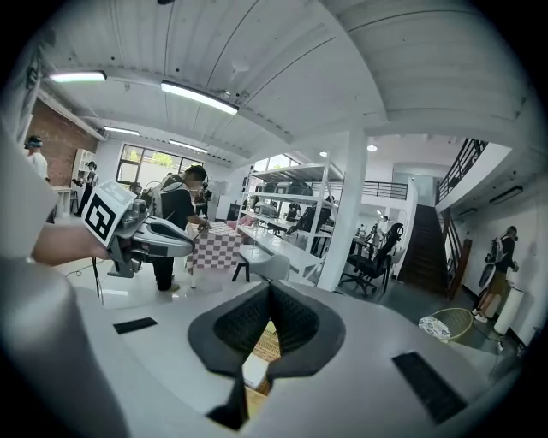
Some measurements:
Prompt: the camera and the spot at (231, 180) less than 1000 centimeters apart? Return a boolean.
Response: true

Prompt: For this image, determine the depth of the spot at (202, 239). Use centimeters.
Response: 138.6 centimeters

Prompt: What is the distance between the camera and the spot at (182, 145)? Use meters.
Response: 3.076 meters

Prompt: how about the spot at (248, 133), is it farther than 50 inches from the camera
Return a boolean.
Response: true

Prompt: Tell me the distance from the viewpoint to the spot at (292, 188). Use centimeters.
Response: 194.1 centimeters

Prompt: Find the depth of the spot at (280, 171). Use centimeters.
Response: 203.4 centimeters

